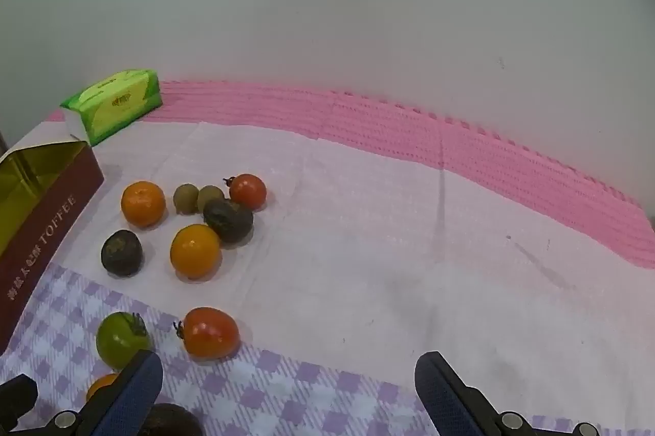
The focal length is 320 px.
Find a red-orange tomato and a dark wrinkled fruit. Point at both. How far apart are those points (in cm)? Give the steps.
Red-orange tomato: at (210, 335), depth ≈ 17.9 cm
Dark wrinkled fruit: at (122, 254), depth ≈ 22.2 cm
Gap in the image plane ≈ 9.7 cm
Depth gap = 22.2 − 17.9 = 4.3 cm
Total distance = √(gap in the image plane² + depth gap²) = √(9.7² + 4.3²) = 10.6 cm
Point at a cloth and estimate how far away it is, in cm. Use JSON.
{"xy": [407, 233], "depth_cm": 25.8}
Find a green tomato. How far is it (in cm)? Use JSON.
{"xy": [122, 335], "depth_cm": 17.1}
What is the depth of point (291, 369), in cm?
19.1
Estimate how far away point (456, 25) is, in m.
0.283
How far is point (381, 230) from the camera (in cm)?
26.0
